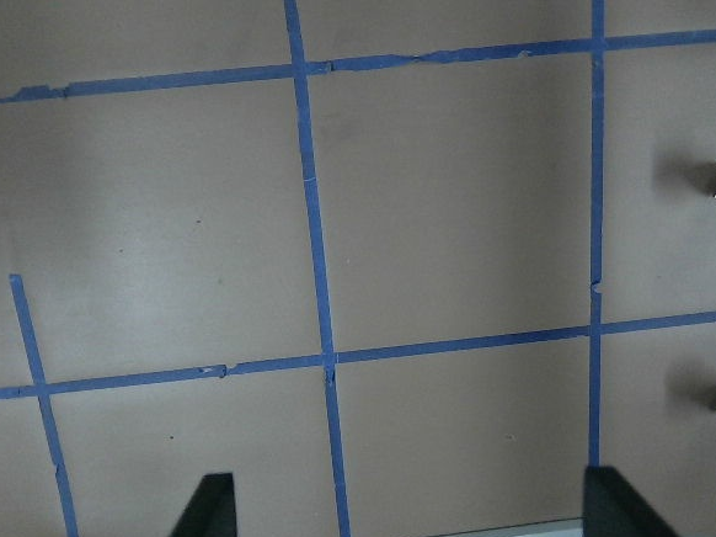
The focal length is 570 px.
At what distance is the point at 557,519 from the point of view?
1.806 ft

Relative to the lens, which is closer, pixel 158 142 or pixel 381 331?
pixel 158 142

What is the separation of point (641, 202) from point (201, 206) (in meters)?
0.37

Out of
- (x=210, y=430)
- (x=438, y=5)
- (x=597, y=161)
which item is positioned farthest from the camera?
(x=210, y=430)

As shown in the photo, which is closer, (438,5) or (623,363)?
(438,5)

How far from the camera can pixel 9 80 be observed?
436mm

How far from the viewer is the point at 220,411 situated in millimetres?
505

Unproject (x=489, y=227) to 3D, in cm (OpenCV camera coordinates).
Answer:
(11.2, -3.5, 48.3)

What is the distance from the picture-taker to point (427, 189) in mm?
474

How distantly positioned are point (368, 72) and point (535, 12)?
14.0 cm

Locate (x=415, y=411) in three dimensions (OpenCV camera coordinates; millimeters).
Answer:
(52, 131, 516)

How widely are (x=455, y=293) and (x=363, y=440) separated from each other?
0.16m

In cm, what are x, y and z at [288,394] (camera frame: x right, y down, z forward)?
(-6.2, 11.2, 50.5)

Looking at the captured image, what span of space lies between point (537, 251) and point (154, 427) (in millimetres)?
369

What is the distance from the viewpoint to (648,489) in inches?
21.65

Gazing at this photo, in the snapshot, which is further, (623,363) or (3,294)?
(623,363)

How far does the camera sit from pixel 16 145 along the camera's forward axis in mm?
447

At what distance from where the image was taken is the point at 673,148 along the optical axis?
0.48 m

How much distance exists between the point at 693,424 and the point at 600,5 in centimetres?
39.0

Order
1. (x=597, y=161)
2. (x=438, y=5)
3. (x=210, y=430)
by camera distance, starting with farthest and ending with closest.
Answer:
1. (x=210, y=430)
2. (x=597, y=161)
3. (x=438, y=5)

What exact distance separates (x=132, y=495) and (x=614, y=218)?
1.624ft

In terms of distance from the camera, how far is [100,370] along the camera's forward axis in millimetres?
490

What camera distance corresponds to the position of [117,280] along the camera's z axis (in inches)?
18.66
